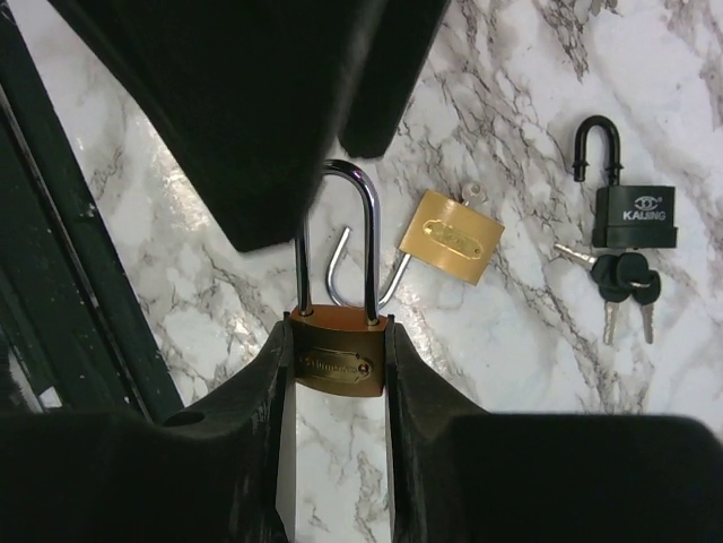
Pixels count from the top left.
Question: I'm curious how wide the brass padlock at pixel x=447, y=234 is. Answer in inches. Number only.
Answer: 2.6

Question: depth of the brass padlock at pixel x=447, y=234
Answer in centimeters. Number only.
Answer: 32.8

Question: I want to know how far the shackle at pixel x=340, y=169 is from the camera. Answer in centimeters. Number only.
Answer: 11.3

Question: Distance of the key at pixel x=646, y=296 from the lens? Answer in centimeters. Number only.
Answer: 35.7

